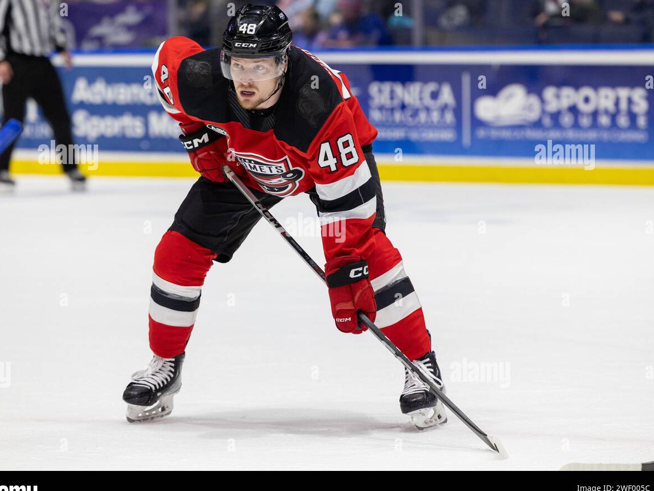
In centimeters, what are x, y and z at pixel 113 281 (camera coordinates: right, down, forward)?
(-94, 16, 1114)

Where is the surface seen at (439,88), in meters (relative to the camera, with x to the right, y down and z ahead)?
(0.78, -1.09, 17.55)

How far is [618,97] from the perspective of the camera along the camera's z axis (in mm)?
16496

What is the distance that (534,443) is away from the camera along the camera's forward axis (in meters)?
6.29

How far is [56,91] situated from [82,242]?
180 inches

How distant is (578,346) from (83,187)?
9.32 meters

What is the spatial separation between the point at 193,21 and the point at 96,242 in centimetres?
661

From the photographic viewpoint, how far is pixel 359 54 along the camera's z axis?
1808 cm

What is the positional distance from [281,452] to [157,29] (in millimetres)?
14249

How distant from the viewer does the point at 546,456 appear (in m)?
6.07

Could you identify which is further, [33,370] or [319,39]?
[319,39]

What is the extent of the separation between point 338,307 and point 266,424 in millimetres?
618

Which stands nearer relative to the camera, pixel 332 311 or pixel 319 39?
pixel 332 311

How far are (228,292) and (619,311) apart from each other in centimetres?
186

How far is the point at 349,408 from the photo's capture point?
7.13 metres

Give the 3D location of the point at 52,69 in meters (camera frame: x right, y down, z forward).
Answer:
(-1.93, -1.23, 17.75)

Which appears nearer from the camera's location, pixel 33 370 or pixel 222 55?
pixel 222 55

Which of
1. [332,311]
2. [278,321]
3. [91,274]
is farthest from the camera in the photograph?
[91,274]

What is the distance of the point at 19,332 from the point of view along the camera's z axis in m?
9.18

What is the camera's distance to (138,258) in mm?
12285

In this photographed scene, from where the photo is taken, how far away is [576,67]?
1675cm

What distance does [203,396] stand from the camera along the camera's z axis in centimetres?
743

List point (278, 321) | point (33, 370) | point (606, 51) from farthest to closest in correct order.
point (606, 51), point (278, 321), point (33, 370)
